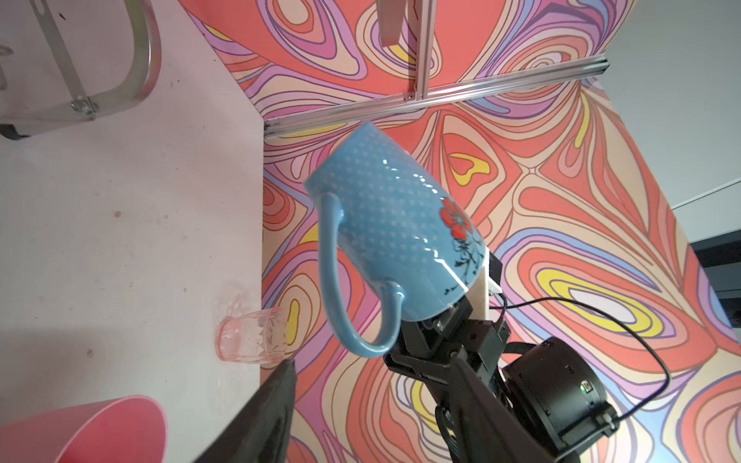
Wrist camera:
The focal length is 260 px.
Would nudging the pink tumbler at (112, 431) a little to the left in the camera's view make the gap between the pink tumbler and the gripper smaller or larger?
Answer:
Larger
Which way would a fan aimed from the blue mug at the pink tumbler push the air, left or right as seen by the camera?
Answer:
Left
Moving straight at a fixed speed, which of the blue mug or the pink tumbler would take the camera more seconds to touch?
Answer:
The pink tumbler
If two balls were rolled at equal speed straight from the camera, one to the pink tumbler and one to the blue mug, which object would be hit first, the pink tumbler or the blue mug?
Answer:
The blue mug
